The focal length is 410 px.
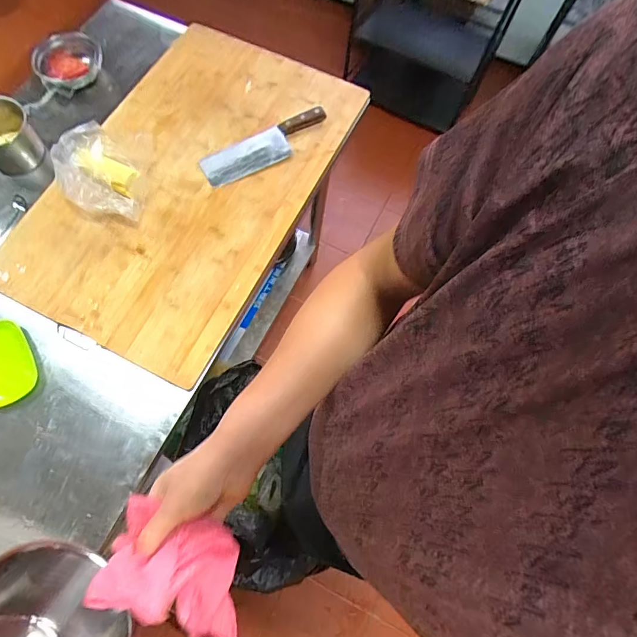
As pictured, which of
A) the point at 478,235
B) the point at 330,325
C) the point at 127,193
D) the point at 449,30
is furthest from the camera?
the point at 449,30

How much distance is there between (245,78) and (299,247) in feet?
2.135

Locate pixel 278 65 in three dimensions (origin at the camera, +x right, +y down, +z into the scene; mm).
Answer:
(-107, -653, 1090)

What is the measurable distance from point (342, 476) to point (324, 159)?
791 mm

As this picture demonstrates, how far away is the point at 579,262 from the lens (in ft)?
0.678

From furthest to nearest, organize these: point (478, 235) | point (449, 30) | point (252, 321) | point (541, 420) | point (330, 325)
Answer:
point (449, 30), point (252, 321), point (330, 325), point (478, 235), point (541, 420)

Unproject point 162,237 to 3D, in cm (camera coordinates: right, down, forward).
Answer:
(-34.0, -17.4, 87.2)

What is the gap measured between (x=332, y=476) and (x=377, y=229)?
1.621 meters

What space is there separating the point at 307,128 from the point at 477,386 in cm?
90.7

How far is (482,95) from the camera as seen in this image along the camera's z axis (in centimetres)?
184.5

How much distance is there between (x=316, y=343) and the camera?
0.434m

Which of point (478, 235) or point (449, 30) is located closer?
point (478, 235)

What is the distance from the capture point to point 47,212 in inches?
34.73

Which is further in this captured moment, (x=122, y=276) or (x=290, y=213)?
(x=290, y=213)

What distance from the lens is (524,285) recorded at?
23.1 centimetres

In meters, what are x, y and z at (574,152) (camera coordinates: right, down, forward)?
(0.121, -0.078, 0.205)

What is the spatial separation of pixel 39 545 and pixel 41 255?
678mm

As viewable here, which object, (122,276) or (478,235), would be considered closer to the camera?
(478,235)

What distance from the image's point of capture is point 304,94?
1.074 metres

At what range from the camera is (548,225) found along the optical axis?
0.213 meters

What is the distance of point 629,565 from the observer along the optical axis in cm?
19.1

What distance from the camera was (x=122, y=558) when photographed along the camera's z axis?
36.1 cm

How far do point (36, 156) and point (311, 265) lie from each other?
1.047m
